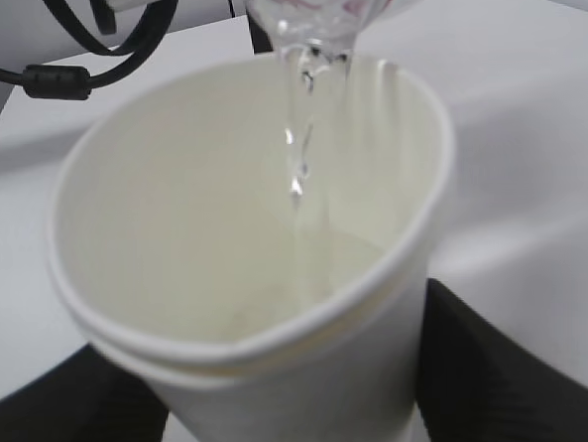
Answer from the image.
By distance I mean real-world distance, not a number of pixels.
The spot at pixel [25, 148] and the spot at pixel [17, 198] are 97 millimeters apart.
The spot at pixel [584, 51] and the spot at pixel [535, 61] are 44 millimeters apart.
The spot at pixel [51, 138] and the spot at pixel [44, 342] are 277 millimeters apart.
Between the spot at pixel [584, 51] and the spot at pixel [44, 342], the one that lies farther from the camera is the spot at pixel [584, 51].
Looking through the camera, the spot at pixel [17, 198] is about 391 millimeters away.
